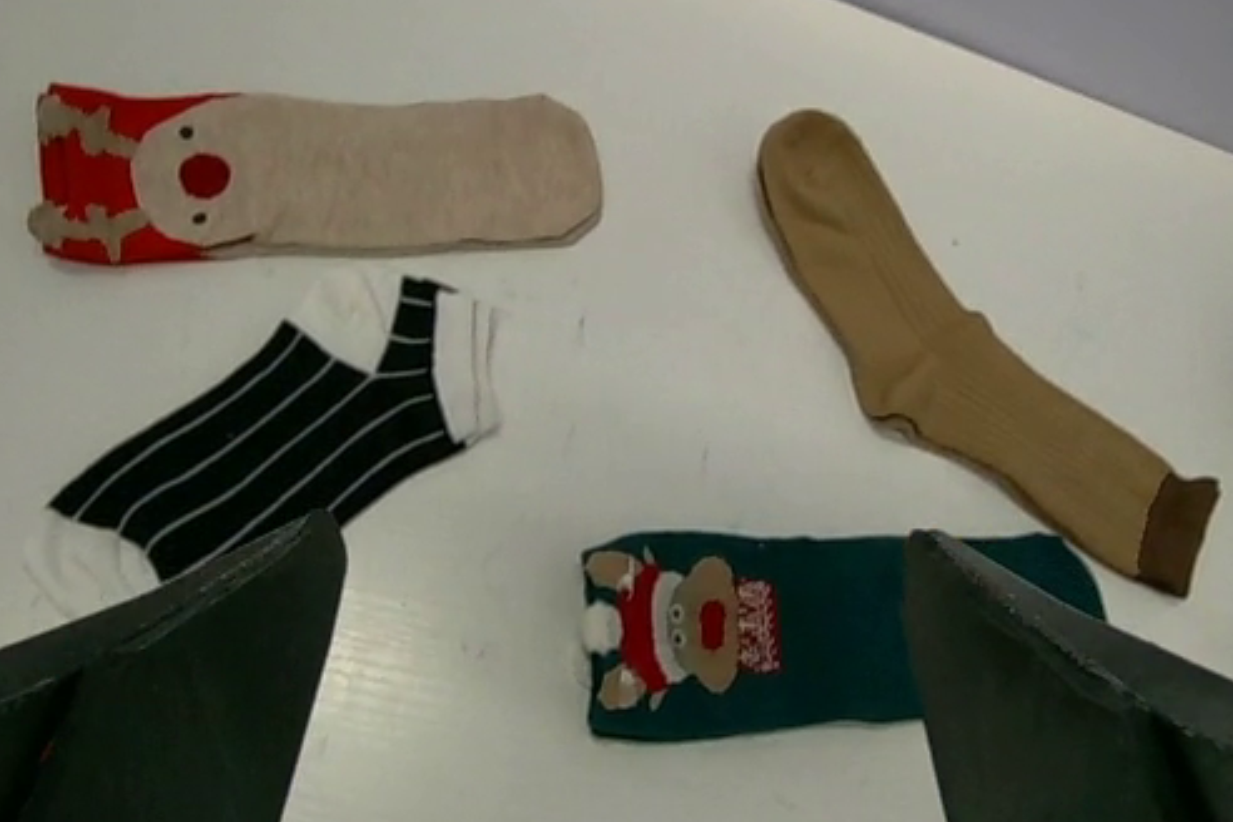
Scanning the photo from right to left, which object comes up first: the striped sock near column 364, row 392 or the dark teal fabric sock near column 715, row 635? the dark teal fabric sock
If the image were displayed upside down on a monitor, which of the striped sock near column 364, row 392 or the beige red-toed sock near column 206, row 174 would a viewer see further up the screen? the striped sock
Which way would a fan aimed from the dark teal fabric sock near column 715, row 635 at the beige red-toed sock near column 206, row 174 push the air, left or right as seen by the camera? left
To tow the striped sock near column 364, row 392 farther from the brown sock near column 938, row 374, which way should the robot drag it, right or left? left
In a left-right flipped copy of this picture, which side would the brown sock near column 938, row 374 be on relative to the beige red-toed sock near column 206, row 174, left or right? left
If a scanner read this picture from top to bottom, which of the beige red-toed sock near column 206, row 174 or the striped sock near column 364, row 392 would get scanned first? the beige red-toed sock
